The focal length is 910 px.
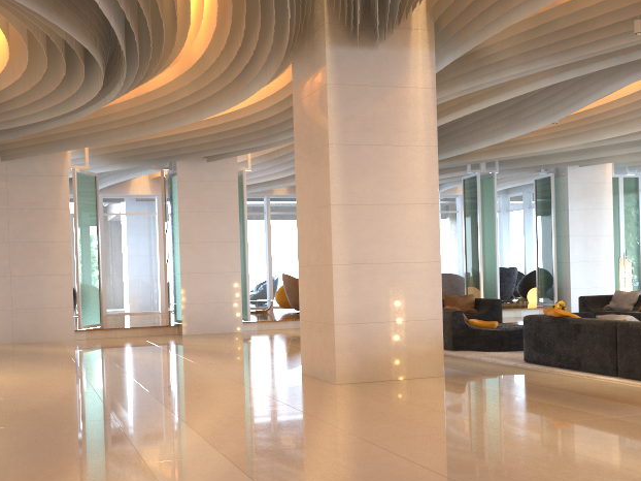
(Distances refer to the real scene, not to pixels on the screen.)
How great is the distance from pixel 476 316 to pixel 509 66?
21.8ft

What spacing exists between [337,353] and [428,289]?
1.23 metres

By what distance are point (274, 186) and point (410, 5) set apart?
50.6 feet

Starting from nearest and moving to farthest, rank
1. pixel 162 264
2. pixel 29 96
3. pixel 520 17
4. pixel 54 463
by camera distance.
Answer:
pixel 54 463 < pixel 520 17 < pixel 29 96 < pixel 162 264

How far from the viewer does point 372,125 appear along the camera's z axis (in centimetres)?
972

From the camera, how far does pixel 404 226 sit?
979 cm

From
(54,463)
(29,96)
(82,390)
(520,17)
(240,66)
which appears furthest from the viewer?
(29,96)

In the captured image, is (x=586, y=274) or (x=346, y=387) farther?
(x=586, y=274)

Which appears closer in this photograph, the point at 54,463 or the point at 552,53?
the point at 54,463

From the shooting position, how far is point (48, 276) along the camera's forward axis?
713 inches

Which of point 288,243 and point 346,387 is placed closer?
point 346,387

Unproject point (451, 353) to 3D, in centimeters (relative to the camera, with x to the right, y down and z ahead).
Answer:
(180, 155, 1242)

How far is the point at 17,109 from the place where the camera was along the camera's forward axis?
13.7 m

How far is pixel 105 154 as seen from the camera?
19319 millimetres

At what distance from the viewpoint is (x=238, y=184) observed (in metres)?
19.8

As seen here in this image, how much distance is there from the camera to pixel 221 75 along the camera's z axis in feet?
40.7

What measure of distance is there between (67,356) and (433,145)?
7.29 meters

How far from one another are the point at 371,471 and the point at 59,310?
13981 millimetres

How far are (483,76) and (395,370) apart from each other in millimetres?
4143

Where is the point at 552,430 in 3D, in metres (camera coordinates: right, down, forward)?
(1.64, 1.34, 6.34)

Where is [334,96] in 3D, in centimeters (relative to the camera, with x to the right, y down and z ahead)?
(15, -149, 961)

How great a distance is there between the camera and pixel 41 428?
7268 mm

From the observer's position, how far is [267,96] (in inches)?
563
